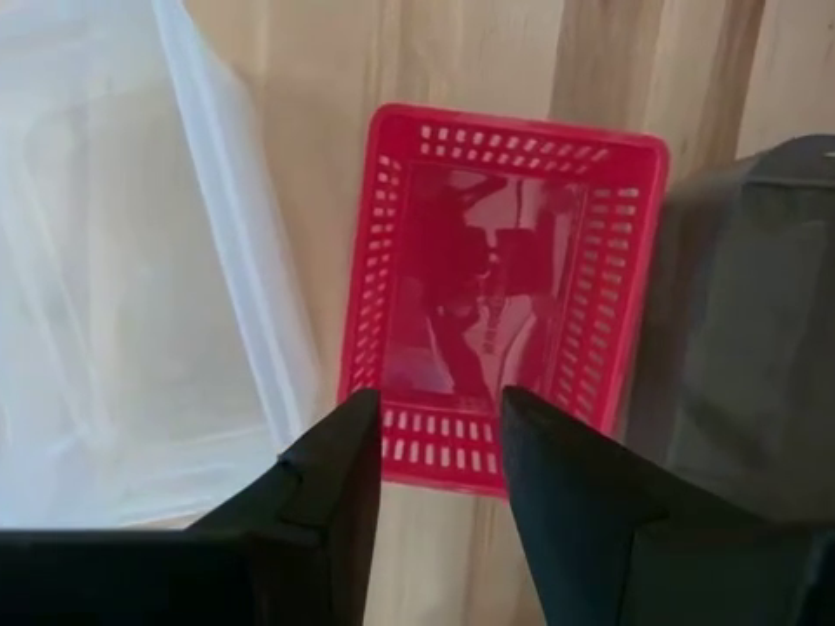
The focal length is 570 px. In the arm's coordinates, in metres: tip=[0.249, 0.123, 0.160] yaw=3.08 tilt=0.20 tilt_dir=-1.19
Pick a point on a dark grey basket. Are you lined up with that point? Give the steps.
Dark grey basket: pixel (809, 331)
Where the gripper would land: (448, 299)
Error right in the image ≈ 0.178 m
Error up in the image ≈ -0.014 m
Image right, in the arm's axes = (cos(yaw), sin(yaw)) = (cos(3.08), sin(3.08)) = (-0.998, 0.062)
Image up, in the arm's axes = (-sin(yaw), cos(yaw)) = (-0.062, -0.998)
Move = error right * image right + error up * image up = 0.178 * (-0.998, 0.062) + (-0.014) * (-0.062, -0.998) = (-0.177, 0.025) m
New position = tip + move = (0.249, 0.123) + (-0.177, 0.025) = (0.072, 0.148) m
Length of the move = sqrt((-0.177)^2 + 0.025^2) = 0.179 m
Lined up (within 0.02 m)? 0.179 >= 0.02, so no
